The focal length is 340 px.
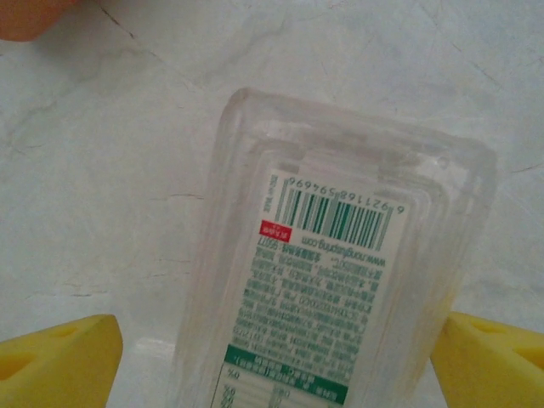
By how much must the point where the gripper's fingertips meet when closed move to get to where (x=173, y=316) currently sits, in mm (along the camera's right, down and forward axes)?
(-41, 12, 48)

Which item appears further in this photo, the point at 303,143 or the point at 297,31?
the point at 297,31

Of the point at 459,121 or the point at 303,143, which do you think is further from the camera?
the point at 459,121

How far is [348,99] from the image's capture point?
123 mm

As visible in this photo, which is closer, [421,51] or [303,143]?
[303,143]

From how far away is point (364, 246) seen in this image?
0.06m

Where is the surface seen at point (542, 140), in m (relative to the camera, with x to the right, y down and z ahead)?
(0.097, -0.023, 0.117)

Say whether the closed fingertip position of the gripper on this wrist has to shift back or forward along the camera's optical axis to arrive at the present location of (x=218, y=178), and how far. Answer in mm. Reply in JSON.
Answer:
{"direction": "forward", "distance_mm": 39}

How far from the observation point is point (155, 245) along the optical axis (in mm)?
138

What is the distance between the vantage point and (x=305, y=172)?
0.06 meters

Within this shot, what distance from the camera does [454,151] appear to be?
121 mm

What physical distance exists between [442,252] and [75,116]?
0.510 ft

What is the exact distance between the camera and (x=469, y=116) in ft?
0.39

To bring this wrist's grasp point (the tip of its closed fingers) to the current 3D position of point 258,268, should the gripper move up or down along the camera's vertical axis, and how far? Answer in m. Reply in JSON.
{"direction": "up", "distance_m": 0.022}

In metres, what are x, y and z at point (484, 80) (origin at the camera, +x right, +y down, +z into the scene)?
(0.077, -0.044, 0.117)

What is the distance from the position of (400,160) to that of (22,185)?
15.4cm

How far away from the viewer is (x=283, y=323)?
6.8 centimetres

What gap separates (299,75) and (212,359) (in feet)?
0.33

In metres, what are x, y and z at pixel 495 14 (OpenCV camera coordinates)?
(0.078, -0.066, 0.114)

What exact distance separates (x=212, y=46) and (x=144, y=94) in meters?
0.03

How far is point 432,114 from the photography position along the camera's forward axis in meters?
0.12

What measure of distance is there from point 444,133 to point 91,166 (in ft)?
0.46

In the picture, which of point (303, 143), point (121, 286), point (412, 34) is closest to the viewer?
point (303, 143)

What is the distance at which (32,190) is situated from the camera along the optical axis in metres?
0.14

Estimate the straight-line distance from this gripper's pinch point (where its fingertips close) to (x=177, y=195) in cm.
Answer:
6.9

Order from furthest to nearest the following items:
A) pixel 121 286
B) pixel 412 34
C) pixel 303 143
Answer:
pixel 121 286 > pixel 412 34 > pixel 303 143

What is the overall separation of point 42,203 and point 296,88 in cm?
11.7
